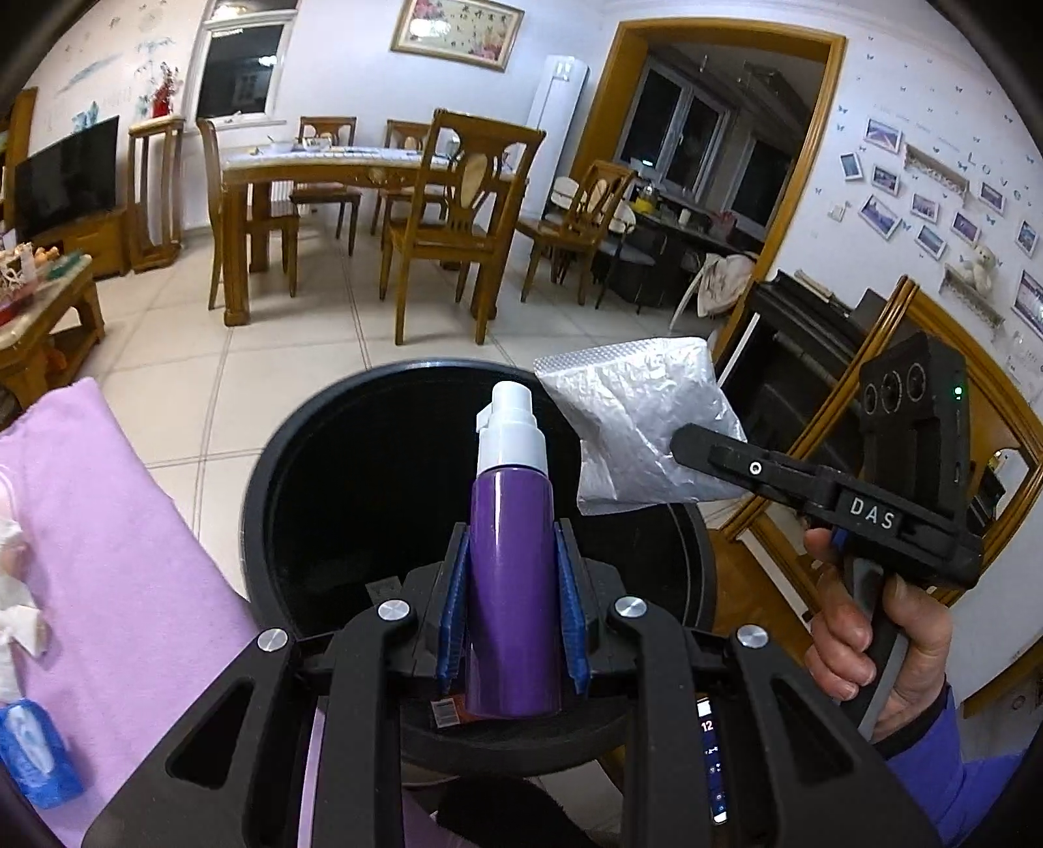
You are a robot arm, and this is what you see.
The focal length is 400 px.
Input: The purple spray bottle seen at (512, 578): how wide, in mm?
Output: Somewhere near 22 mm.
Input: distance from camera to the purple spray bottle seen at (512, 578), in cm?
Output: It's about 9.4 cm away.
